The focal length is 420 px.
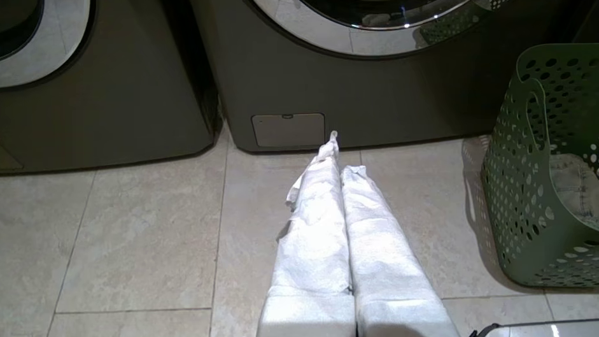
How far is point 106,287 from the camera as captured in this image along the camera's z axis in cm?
81.6

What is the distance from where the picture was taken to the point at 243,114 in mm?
864

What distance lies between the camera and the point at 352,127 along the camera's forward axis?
0.91 metres

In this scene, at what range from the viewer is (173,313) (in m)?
0.78

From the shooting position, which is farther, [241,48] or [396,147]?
[396,147]

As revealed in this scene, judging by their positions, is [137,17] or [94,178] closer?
[137,17]

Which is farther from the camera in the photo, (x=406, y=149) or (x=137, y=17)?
(x=406, y=149)

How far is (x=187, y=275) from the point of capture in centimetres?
82.1

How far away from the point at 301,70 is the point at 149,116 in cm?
33.8

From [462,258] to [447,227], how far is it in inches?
2.89

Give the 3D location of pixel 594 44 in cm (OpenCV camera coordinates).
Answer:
(50.8, -21.3, 71.4)

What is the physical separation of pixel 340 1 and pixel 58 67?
0.51m

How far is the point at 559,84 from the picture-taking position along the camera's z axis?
77.7 centimetres

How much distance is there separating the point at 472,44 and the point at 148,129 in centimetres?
66.8

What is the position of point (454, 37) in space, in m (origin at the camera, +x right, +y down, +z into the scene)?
(0.271, -0.230, 0.734)

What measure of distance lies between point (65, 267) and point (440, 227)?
78.8 centimetres

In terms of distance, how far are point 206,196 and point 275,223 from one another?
0.571ft

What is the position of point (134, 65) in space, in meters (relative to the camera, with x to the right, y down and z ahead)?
(-0.301, -0.187, 0.760)

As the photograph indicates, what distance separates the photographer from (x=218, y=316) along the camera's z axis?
76.9 cm

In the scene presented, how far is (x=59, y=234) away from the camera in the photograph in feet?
2.93

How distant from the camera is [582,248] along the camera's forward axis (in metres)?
0.56
